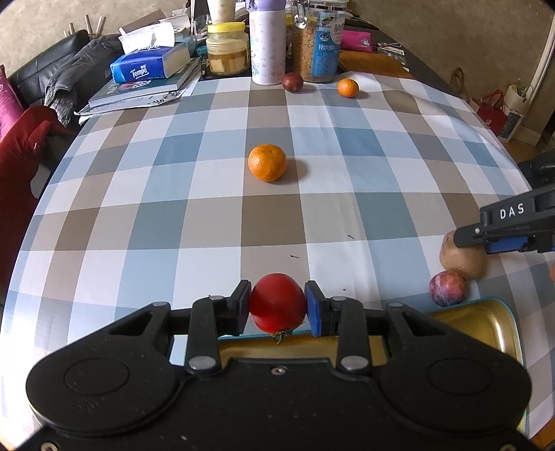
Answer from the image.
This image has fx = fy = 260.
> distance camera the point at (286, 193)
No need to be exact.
Approx. 29 cm
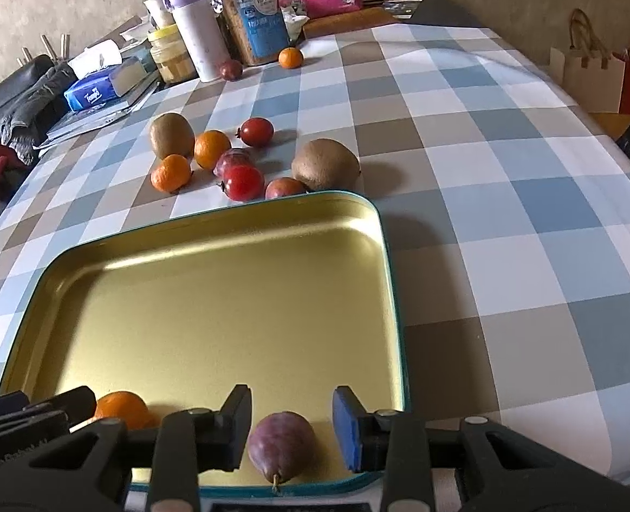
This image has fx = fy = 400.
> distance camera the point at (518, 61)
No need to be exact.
Approx. 48 cm
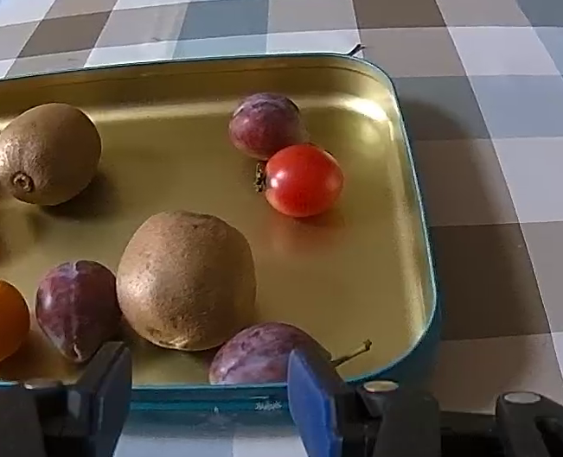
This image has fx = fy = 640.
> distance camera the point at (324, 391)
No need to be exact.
Approx. 11 cm
